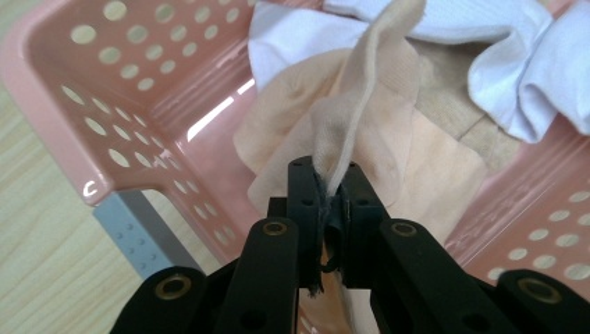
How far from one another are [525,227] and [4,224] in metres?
0.299

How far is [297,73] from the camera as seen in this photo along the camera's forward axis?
13.4 cm

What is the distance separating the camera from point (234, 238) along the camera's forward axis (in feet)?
0.507

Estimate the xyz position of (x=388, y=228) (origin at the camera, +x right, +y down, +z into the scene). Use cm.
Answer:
(2.3, 1.5, 7.3)

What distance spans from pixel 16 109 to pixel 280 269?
215 millimetres

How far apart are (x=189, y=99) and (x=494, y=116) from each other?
17.1cm

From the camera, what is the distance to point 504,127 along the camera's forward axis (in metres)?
0.166

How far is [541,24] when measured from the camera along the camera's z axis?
6.88 inches

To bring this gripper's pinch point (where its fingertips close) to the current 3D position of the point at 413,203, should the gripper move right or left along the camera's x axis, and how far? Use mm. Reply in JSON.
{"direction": "right", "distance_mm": 46}

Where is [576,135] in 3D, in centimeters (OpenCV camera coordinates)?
(17.0, -1.9, 18.1)

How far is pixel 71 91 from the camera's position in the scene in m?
0.114

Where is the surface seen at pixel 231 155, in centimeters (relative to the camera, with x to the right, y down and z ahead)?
(-3.7, -0.7, 17.9)

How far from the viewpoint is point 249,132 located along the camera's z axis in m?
0.140

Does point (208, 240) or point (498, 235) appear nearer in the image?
point (208, 240)

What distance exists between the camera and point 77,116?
0.105m

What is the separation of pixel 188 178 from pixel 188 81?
60 mm

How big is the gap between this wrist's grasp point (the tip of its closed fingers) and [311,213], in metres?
0.035

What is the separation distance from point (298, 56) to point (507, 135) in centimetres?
12.6

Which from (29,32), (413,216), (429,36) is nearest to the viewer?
(29,32)

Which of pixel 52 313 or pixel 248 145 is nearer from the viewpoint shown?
pixel 248 145

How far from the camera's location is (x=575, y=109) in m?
0.167

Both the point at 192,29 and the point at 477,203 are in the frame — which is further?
the point at 477,203

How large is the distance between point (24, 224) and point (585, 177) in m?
0.324

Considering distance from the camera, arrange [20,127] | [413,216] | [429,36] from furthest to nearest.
[20,127] > [429,36] > [413,216]

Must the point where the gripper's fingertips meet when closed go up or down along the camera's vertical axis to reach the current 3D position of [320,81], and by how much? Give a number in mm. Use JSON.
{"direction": "up", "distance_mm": 44}

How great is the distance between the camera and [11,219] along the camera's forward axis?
17.7 centimetres

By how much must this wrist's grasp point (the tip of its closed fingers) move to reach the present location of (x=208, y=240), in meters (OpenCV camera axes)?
(-0.046, 0.023, 0.014)
